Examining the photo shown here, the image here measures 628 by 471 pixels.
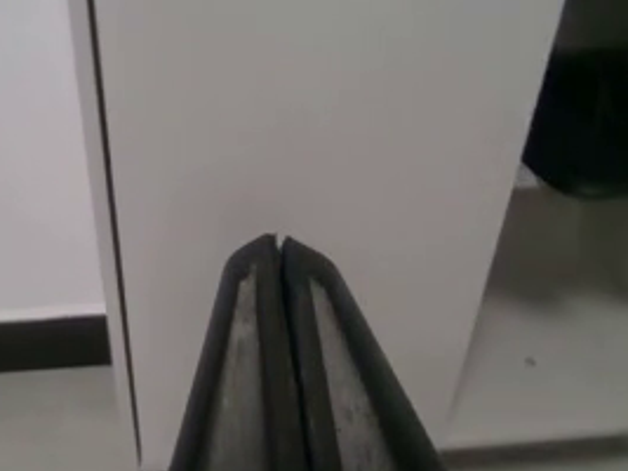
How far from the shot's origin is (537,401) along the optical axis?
68.1cm

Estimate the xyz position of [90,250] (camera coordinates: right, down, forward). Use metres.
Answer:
(-0.228, 0.015, 0.758)

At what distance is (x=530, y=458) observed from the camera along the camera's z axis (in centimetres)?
77.9

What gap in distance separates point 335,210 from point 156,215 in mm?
106

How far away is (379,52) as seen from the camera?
0.415 m

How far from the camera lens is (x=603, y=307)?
0.775m

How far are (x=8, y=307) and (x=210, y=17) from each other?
0.514m

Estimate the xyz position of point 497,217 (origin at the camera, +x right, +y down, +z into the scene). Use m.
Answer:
(0.111, -0.010, 0.499)

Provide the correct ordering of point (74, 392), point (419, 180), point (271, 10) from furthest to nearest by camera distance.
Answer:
point (74, 392) > point (419, 180) > point (271, 10)

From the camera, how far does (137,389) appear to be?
1.678 feet

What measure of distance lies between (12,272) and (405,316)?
432mm

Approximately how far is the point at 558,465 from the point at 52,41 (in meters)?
0.616

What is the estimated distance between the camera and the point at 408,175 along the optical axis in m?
0.464

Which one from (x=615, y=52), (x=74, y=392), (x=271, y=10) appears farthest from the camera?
(x=74, y=392)

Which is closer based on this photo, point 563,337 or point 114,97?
point 114,97

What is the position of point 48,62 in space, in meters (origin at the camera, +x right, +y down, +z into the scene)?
(-0.229, -0.148, 0.648)

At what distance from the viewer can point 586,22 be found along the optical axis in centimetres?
73.3

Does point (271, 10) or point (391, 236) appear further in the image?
point (391, 236)

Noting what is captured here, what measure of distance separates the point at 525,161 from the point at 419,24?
207mm

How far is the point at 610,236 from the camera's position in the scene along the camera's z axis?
2.687 ft

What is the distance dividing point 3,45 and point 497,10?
415 millimetres

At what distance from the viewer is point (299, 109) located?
422mm
